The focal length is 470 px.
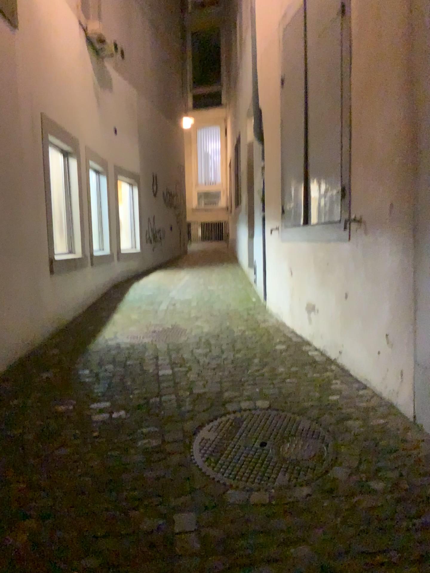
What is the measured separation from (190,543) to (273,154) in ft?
12.7

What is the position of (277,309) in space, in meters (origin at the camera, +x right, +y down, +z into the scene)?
(0.65, 0.29, 4.83)

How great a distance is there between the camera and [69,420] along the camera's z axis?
2678 millimetres

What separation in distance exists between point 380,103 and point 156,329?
2773 millimetres

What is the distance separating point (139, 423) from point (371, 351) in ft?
4.77

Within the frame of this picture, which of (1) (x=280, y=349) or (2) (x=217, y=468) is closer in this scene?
(2) (x=217, y=468)

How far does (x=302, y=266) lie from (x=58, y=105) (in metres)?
2.83

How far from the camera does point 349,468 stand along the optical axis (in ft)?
6.98

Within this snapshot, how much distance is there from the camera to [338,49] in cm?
313

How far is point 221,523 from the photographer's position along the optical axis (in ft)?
5.89

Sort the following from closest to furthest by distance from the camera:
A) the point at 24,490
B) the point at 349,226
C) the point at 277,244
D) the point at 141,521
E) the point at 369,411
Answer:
the point at 141,521
the point at 24,490
the point at 369,411
the point at 349,226
the point at 277,244

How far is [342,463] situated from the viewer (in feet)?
7.11

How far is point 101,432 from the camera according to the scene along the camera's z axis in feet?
8.34

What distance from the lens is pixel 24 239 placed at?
375cm

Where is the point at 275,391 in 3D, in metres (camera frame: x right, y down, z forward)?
(0.38, 0.70, 2.95)

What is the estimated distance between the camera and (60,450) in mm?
2361

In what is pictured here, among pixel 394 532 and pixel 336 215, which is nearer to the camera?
pixel 394 532

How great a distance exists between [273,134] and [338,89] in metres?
1.61

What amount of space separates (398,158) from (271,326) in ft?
7.60

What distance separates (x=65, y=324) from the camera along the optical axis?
15.4 feet

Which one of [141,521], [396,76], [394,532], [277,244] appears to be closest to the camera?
[394,532]

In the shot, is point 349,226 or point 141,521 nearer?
point 141,521

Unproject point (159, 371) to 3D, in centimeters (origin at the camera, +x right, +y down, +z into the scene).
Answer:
(-39, 65, 338)
